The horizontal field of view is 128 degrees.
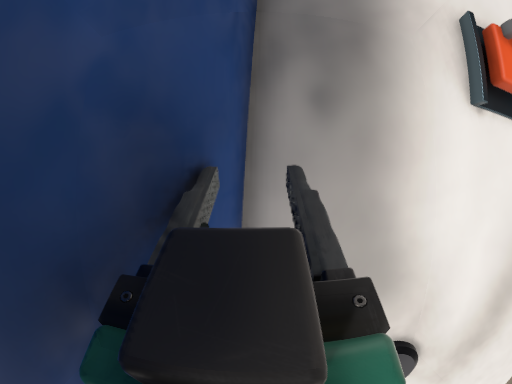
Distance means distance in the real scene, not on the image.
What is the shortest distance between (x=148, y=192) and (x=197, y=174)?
0.052 m

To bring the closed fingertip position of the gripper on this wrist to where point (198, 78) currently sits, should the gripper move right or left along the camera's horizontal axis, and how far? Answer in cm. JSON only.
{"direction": "left", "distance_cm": 3.6}

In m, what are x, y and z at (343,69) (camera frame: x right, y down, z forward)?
(0.094, -0.131, 0.210)

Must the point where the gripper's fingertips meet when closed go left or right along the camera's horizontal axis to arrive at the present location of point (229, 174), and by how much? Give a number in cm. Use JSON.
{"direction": "left", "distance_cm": 2.2}

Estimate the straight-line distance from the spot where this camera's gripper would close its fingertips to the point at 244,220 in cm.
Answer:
11.1

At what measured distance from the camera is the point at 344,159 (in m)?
0.227

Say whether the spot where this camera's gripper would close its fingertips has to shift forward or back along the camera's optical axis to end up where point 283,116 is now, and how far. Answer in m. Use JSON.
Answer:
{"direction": "forward", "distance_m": 0.069}

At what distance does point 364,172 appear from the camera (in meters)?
0.223

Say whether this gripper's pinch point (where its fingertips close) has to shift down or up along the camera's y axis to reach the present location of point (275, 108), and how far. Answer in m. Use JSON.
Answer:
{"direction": "up", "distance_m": 0.079}

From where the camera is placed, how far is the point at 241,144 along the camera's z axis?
0.238m

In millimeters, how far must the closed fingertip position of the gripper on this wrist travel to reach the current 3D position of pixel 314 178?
96

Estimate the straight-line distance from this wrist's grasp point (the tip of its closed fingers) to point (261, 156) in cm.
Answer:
8.8

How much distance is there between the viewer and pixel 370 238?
23.1 centimetres

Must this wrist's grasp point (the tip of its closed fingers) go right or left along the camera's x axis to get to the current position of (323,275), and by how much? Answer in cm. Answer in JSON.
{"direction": "right", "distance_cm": 2.6}

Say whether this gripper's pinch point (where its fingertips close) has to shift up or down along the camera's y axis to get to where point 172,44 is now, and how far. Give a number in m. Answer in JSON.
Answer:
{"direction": "up", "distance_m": 0.072}

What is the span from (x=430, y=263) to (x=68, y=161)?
332 mm

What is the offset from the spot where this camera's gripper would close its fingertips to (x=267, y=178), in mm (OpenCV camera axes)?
(15, -3, 85)

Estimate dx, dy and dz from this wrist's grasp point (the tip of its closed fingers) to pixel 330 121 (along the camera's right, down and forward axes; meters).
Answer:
(0.081, -0.062, 0.056)

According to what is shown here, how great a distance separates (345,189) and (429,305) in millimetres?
207

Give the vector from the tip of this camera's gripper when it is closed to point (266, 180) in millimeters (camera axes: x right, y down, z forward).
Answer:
(14, -1, 86)
